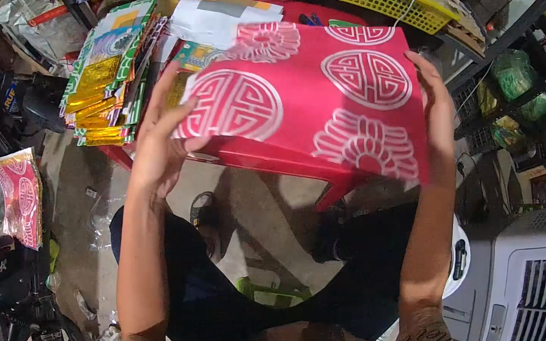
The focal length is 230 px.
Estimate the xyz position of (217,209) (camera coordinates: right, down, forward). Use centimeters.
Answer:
(-19.2, 13.5, 78.6)

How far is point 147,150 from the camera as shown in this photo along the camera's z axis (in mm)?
231

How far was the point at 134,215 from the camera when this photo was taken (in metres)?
0.238

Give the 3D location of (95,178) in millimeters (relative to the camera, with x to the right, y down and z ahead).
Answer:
(-723, 30, 752)

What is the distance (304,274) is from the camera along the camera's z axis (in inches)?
30.59

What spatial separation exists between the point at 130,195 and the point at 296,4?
0.530 metres

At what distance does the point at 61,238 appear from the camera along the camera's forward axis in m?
0.670

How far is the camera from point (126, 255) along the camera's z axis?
9.38 inches

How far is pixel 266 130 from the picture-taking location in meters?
0.228

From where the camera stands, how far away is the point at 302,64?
0.311m

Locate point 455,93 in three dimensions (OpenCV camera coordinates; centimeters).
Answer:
(102.3, -42.7, 94.0)

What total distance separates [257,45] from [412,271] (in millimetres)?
442

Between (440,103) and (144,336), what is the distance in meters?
0.514

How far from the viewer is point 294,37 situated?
0.341 metres

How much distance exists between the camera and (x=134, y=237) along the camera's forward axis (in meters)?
0.239
